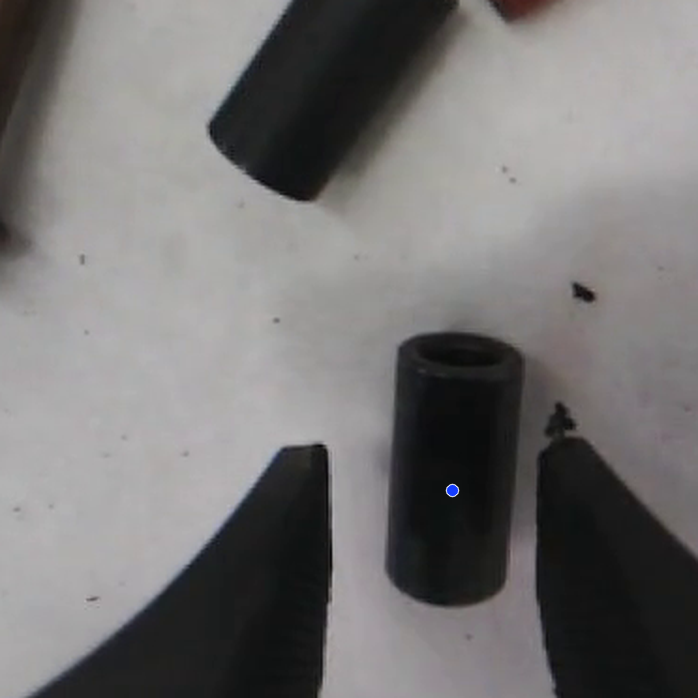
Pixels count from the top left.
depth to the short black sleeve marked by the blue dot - 0.125 m
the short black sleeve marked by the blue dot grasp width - 0.017 m
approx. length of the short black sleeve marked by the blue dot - 0.037 m
